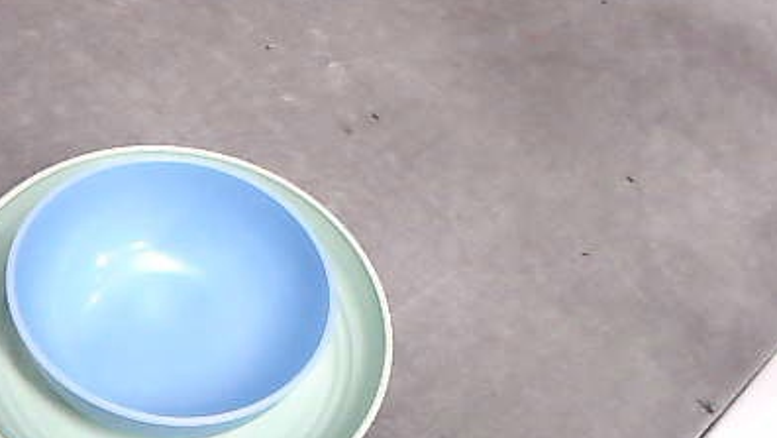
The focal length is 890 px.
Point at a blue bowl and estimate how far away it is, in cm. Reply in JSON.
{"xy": [171, 291], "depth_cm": 43.7}
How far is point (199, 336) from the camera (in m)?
0.421
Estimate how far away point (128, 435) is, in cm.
38.6
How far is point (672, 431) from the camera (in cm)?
45.2
